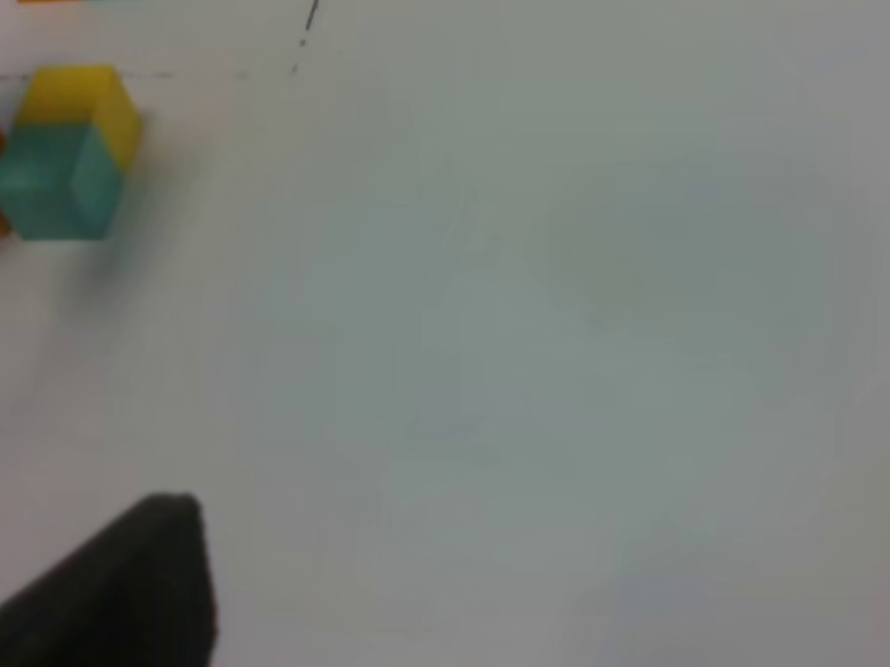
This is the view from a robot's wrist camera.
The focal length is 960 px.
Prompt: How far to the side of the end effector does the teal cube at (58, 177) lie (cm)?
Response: left by 19.2 cm

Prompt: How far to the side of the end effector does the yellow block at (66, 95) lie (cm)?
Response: left by 20.2 cm

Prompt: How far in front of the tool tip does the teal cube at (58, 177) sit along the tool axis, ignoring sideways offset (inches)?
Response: 11.8 in

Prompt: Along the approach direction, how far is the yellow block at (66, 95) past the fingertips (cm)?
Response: 34.3 cm

